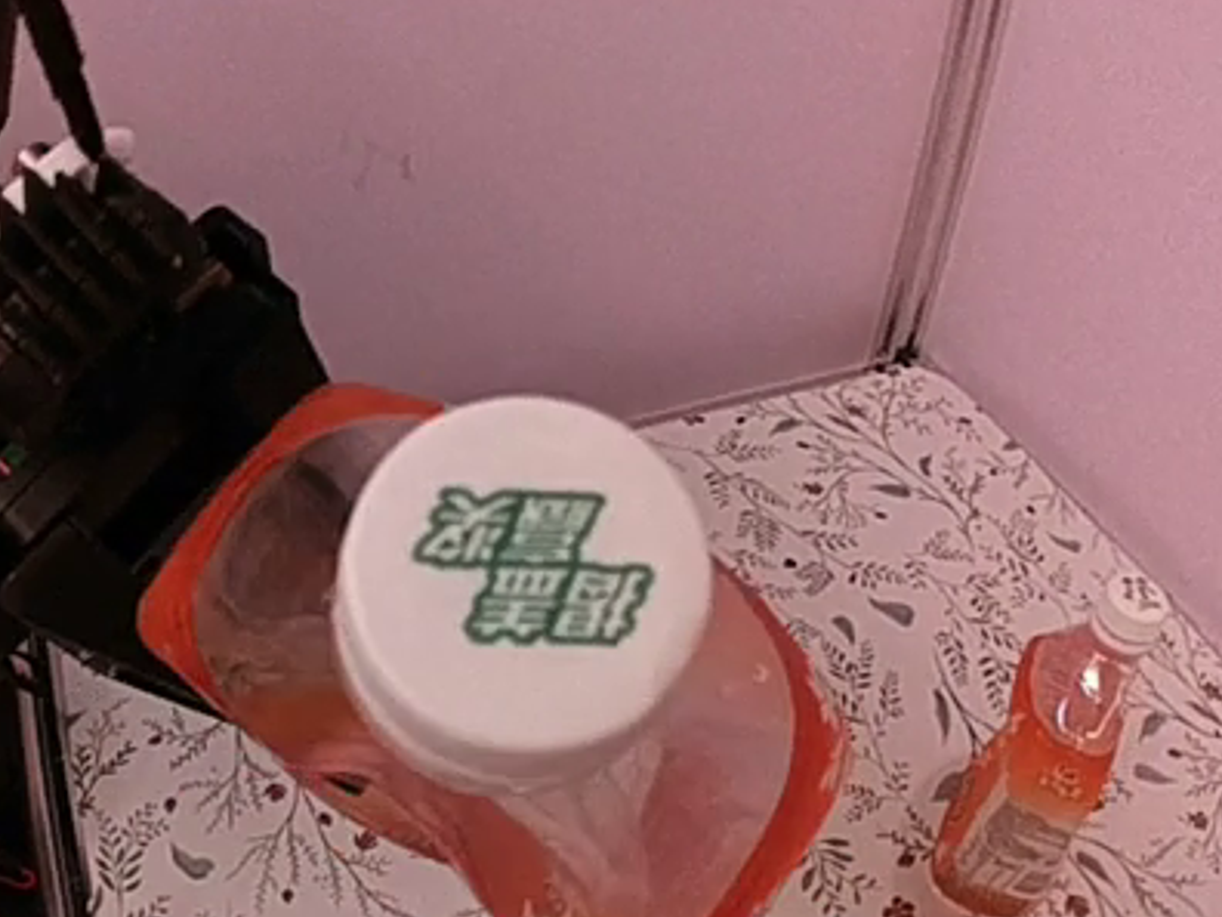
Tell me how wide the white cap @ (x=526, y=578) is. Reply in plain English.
It's about 2.7 centimeters across.
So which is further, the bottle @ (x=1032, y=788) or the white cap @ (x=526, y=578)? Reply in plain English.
The more distant is the bottle.
